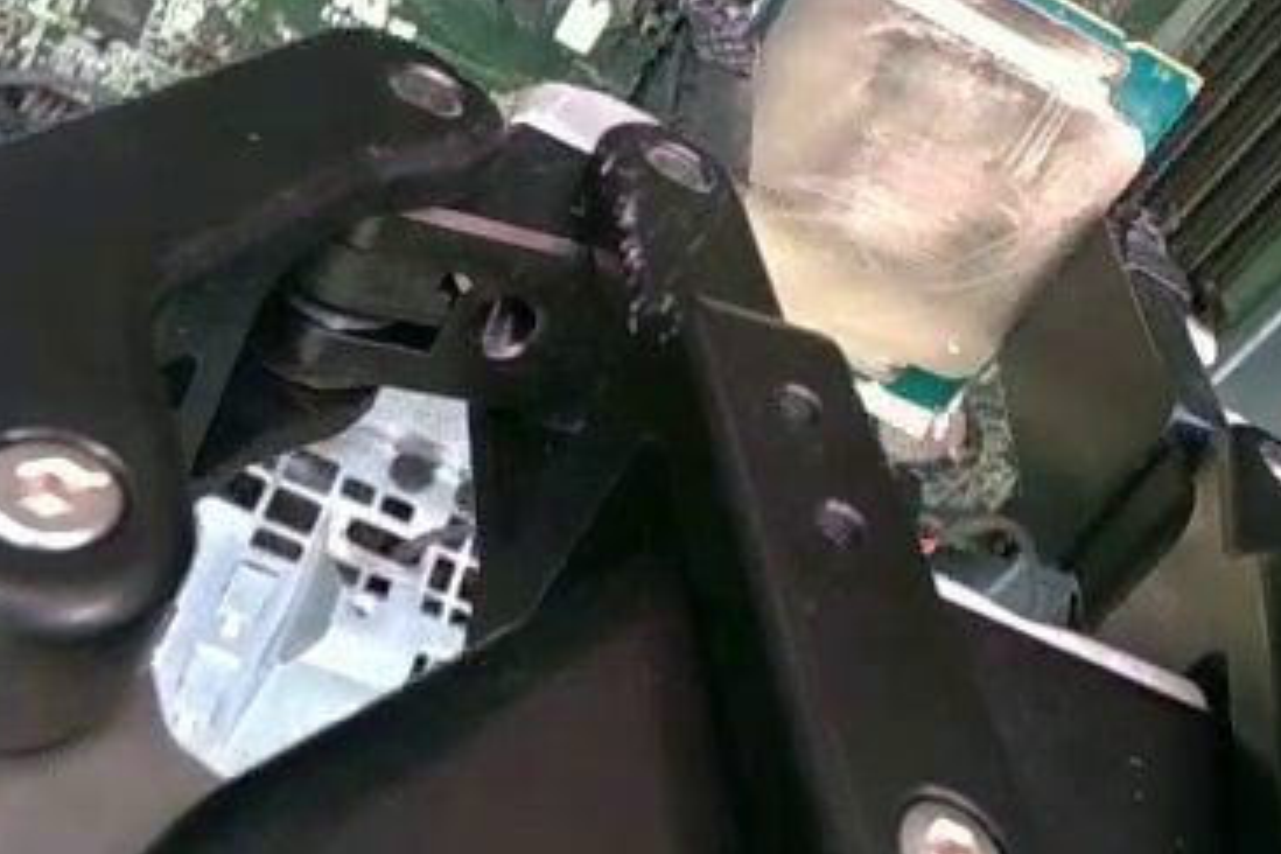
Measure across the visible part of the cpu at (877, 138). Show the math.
Physical size: about 4.0 cm
Edge pixels: (754, 59), (1060, 256)
Size in pixels = sqrt((1060 - 754)^2 + (256 - 59)^2) = 364 px
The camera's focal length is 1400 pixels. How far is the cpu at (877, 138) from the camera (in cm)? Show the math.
Depth = focal length * physical size / size in pixels = 1400 * 4.0 / 364 = 15.4 cm
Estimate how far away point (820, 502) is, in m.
0.080
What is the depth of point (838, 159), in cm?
14.5
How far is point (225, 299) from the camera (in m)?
0.084
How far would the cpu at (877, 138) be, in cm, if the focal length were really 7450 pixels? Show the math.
Depth = focal length * physical size / size in pixels = 7450 * 4.0 / 364 = 81.9 cm
